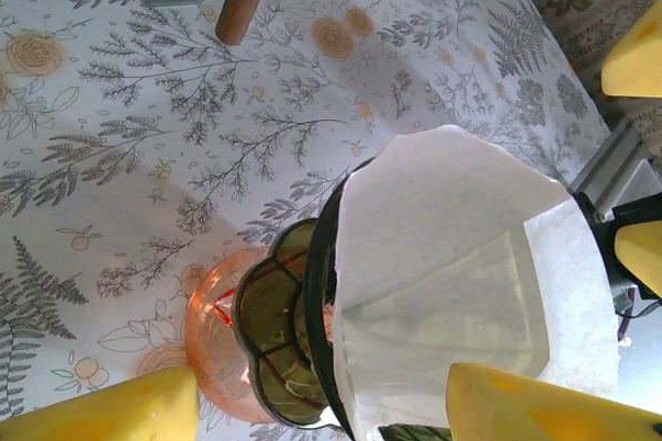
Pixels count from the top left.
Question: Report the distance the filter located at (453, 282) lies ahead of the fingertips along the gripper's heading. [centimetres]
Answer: 7.3 cm

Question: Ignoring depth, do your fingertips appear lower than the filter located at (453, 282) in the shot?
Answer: Yes

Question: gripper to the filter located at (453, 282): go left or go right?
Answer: Right

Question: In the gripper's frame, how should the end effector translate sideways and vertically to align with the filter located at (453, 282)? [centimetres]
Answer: Right: 5.3 cm and down: 2.1 cm

